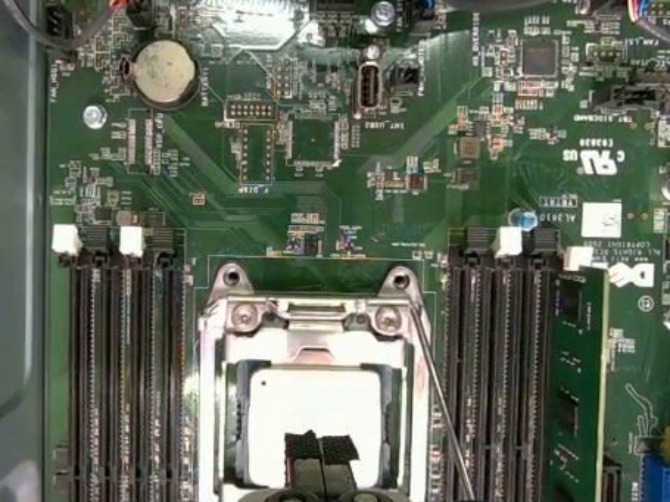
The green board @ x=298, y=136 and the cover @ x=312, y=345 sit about 68mm from each other.
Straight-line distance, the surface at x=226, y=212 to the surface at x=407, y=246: 61mm.
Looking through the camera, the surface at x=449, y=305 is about 196mm away.
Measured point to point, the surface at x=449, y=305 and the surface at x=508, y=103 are 69mm apart.
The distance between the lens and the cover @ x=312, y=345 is 188mm.
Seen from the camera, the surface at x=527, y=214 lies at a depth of 190mm.
